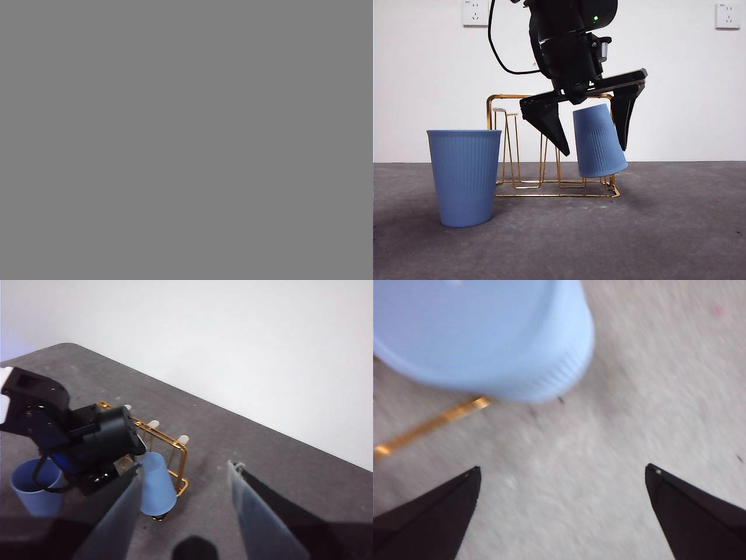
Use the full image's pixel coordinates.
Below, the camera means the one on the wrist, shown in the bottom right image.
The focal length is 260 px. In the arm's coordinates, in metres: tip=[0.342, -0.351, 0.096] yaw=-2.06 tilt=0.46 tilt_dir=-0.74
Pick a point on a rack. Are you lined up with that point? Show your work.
Rack: pixel (431, 425)
Going straight down, the gripper lands at: (551, 463)
Gap right in the image ≈ -0.091 m
Gap up in the image ≈ 0.030 m
Image right, in the arm's axes = (cos(yaw), sin(yaw)) = (cos(-2.06), sin(-2.06)) = (-0.470, -0.883)
Image up, in the arm's axes = (-sin(yaw), cos(yaw)) = (0.883, -0.470)
Move = gap right × image right + gap up × image up = -0.091 × (-0.470, -0.883) + 0.030 × (0.883, -0.470) = (0.069, 0.066) m
Goal = tip + move = (0.342, -0.351) + (0.069, 0.066) = (0.411, -0.285) m
Distance to move = √(0.069² + 0.066²) = 0.095 m
Lined up (within 0.02 m)? 0.095 ≥ 0.02, so no
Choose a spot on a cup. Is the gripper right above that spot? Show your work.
Cup: pixel (483, 332)
Going straight down, the gripper lands at: (551, 463)
Gap right in the image ≈ -0.031 m
Gap up in the image ≈ 0.049 m
Image right, in the arm's axes = (cos(yaw), sin(yaw)) = (cos(-2.06), sin(-2.06)) = (-0.470, -0.883)
Image up, in the arm's axes = (-sin(yaw), cos(yaw)) = (0.883, -0.470)
Move = gap right × image right + gap up × image up = -0.031 × (-0.470, -0.883) + 0.049 × (0.883, -0.470) = (0.058, 0.004) m
Goal = tip + move = (0.342, -0.351) + (0.058, 0.004) = (0.400, -0.347) m
Distance to move = √(0.058² + 0.004²) = 0.058 m
Lined up (within 0.02 m)? 0.058 ≥ 0.02, so no
